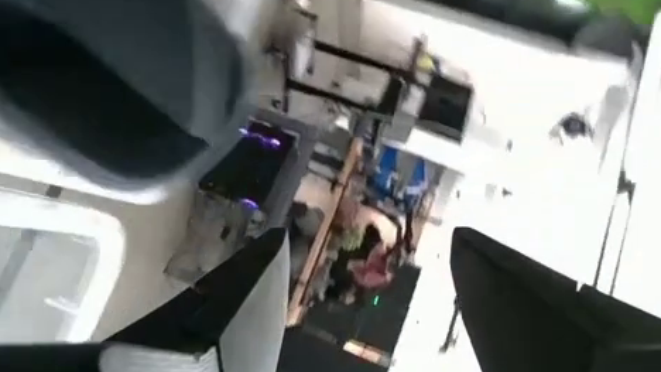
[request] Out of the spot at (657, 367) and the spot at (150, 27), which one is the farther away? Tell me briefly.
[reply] That would be the spot at (150, 27).
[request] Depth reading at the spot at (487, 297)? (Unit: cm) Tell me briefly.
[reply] Somewhere near 8.7 cm.
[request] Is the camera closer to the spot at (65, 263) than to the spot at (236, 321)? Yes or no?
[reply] no
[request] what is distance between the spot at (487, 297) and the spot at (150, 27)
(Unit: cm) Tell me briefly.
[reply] ~13.8 cm
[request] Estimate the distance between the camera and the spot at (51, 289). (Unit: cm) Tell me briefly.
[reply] Maybe 24.2 cm.
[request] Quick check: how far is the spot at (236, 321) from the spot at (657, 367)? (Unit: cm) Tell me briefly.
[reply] Around 5.1 cm, point to point.
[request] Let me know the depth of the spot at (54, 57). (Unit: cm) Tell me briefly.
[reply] 15.5 cm, roughly.
